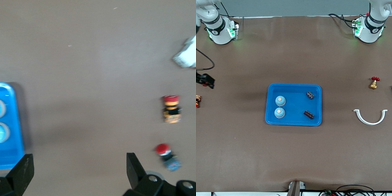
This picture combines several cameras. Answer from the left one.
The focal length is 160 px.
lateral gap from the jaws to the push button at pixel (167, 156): 24.2 cm right
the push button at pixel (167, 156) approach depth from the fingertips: 28.6 cm
